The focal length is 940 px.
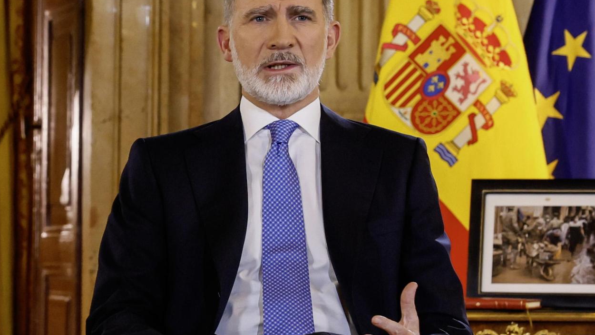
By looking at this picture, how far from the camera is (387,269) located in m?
1.89

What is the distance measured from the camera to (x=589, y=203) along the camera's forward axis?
8.60 feet

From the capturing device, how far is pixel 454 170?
3252 mm

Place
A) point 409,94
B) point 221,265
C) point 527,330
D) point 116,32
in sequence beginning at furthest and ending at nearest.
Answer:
point 116,32 > point 409,94 > point 527,330 > point 221,265

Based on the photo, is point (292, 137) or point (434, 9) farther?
point (434, 9)

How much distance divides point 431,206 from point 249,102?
1.48ft

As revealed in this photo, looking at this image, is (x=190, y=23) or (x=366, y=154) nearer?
(x=366, y=154)

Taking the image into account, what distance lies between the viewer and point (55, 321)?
475cm

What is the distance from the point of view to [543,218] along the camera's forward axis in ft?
8.69

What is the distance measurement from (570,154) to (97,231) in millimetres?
1927

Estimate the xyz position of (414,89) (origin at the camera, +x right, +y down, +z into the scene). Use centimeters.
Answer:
(40, -27, 326)

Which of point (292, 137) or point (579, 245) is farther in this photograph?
point (579, 245)

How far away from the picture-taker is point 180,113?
3864 mm

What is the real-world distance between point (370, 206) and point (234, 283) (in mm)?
318

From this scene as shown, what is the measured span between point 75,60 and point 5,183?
972mm

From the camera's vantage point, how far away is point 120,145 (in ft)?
12.8

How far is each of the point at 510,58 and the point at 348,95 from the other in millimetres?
747

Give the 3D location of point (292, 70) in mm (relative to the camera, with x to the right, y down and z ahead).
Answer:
(-10, -205, 1970)

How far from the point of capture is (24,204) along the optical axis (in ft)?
17.3

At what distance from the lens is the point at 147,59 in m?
3.87

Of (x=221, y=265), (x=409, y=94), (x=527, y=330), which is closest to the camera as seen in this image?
(x=221, y=265)

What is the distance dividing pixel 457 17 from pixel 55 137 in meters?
2.44

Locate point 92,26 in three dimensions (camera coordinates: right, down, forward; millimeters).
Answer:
(-862, -592, 3914)
